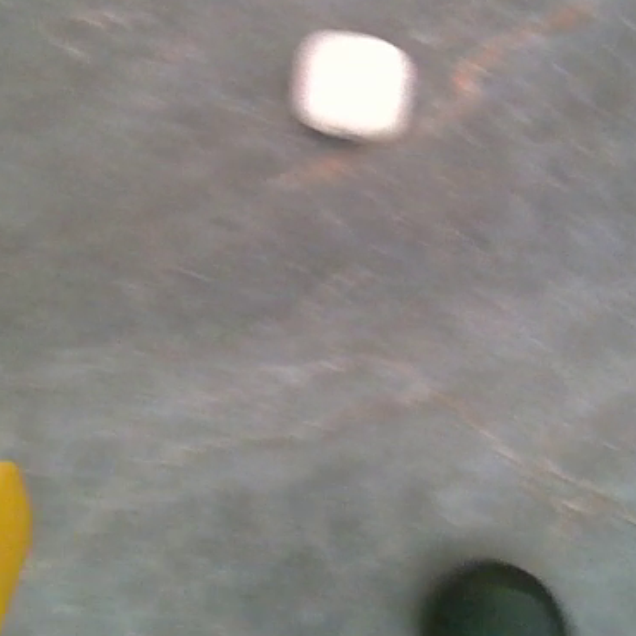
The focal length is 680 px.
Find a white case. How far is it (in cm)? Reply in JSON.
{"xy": [353, 85], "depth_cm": 28.4}
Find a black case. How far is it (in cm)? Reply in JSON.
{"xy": [495, 609], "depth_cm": 21.3}
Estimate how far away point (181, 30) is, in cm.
31.4
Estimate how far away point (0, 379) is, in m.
0.256
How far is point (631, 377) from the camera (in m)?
0.260
